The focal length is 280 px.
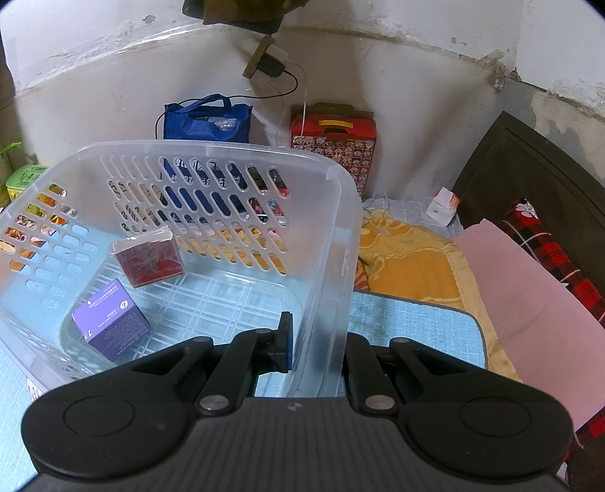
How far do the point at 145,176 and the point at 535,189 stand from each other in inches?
36.36

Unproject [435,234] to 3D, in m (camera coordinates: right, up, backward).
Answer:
(0.352, 0.045, -0.673)

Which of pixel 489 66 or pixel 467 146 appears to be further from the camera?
pixel 467 146

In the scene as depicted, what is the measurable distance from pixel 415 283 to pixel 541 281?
0.312 metres

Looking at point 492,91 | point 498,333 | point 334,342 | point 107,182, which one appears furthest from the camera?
point 492,91

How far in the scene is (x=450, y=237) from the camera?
0.861 meters

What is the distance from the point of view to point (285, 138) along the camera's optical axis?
2.774 feet

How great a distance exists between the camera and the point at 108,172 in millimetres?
204

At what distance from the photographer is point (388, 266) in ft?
1.949

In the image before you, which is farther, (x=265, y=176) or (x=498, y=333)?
(x=498, y=333)

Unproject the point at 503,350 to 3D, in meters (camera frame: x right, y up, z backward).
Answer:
(0.408, -0.198, -0.430)

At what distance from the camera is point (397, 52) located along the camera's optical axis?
2.116ft

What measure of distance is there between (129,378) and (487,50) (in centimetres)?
111.4

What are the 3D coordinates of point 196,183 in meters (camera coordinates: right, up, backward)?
(-0.078, 0.051, -0.197)

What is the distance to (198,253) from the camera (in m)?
0.252

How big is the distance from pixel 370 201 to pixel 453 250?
1.443 feet

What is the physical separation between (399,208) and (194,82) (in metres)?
0.804

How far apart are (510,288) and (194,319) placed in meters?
0.624

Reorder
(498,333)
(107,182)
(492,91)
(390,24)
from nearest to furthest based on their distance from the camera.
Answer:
(107,182), (498,333), (390,24), (492,91)

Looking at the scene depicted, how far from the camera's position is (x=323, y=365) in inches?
3.50

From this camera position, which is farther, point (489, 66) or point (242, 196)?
point (489, 66)

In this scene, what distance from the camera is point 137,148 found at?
0.625 ft

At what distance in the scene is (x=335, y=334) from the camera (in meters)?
0.095
